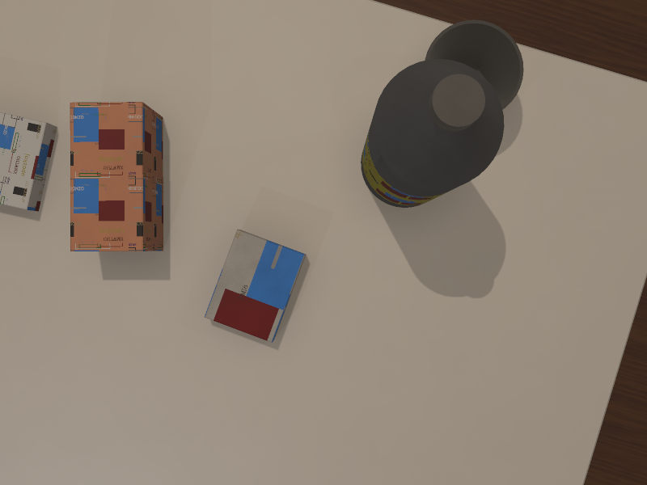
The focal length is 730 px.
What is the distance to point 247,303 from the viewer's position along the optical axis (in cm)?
69.6

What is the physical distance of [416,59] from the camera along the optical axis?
0.723m

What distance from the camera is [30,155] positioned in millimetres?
698

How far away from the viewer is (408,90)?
18.19 inches

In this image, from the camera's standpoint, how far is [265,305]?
2.283 ft

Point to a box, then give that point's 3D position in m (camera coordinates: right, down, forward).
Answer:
(255,285), at (-0.066, 0.041, 0.696)

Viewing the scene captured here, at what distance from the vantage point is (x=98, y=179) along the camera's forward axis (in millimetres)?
648

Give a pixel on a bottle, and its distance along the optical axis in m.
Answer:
[431, 132], 0.441 m

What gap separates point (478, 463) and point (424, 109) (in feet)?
1.383

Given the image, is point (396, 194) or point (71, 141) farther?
point (71, 141)

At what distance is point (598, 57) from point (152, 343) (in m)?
1.334

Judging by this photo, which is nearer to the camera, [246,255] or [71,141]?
[71,141]

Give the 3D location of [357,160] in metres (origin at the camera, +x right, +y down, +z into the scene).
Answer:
(0.034, -0.082, 0.723)

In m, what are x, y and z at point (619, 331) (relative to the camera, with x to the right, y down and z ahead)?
(0.293, 0.088, 0.718)

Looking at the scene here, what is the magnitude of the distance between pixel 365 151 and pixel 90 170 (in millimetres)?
246

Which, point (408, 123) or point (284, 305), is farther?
point (284, 305)

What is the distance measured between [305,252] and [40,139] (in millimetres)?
278

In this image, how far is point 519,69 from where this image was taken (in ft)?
2.098

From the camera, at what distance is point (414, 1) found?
1663 mm
